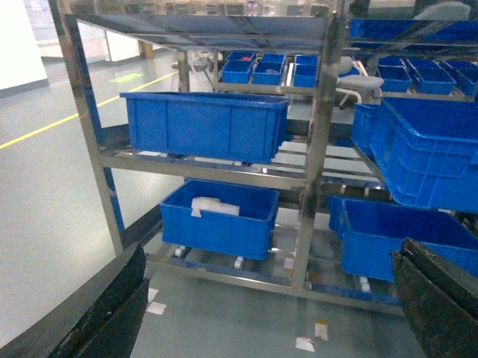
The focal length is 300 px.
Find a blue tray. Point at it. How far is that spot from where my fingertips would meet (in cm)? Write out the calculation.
Where the fingertips would meet: pixel (272, 254), depth ≈ 10.0 cm
Blue tray: pixel (243, 235), depth ≈ 109.8 cm
Forward = object depth - fingertip depth = 109.8 - 10.0 = 99.8 cm
Right of the fingertips ≈ -2.1 cm
Down from the fingertips ≈ 15.6 cm
Total distance = sqrt(forward^2 + right^2 + down^2) = sqrt(99.8^2 + (-2.1)^2 + 15.6^2) = 101.0 cm
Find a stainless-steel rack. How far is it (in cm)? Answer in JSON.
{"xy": [228, 25], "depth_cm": 79.3}
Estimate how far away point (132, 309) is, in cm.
9.0
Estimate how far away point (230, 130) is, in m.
0.853
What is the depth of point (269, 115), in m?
0.816
